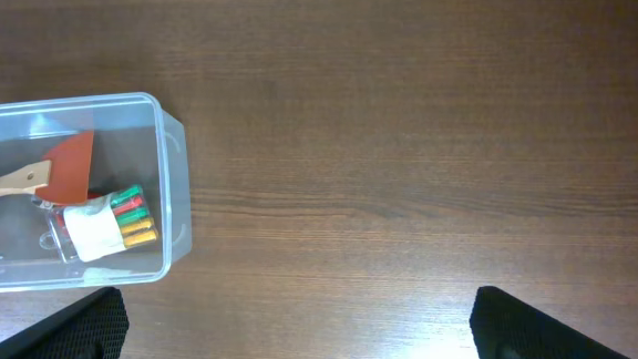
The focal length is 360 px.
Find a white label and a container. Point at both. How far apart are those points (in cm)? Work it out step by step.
White label: at (91, 224), depth ≈ 40.1 cm
Container: at (0, 258), depth ≈ 46.1 cm
Offset across the image ≈ 16.2 cm
Depth offset = 46.1 - 40.1 = 6.0 cm
Straight-line distance = sqrt(offset across the image^2 + depth offset^2) = sqrt(16.2^2 + 6.0^2) = 17.3 cm
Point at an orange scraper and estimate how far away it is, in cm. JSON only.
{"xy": [54, 178], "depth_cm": 42.7}
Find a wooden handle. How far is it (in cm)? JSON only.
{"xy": [20, 182], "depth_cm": 43.0}
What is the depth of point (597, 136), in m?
0.418
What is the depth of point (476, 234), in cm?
42.1
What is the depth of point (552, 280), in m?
0.413
